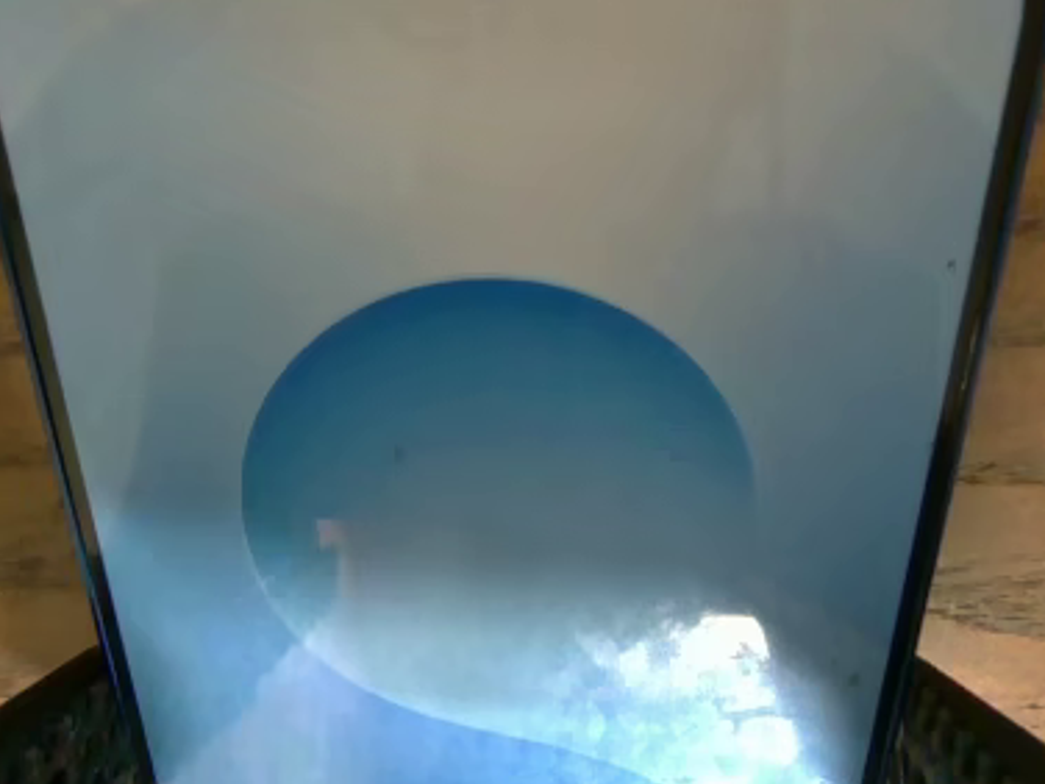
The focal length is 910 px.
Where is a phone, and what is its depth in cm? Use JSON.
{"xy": [504, 179], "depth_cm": 6.5}
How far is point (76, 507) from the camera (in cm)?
7.9
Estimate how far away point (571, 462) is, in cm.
7.4
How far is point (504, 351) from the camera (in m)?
0.071
